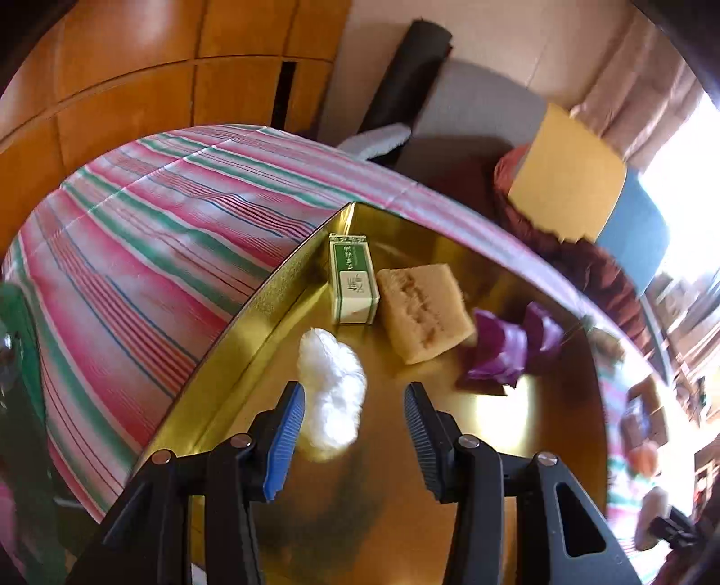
range to the green-and-white small box at <353, 283>: 19 cm
depth at the white cotton ball at <333, 396>: 14 cm
the tan sponge at <423, 310> camera depth: 19 cm
camera depth of point <453, 99>: 66 cm
point <339, 134> → the tan sponge at <423, 310> length: 124 cm
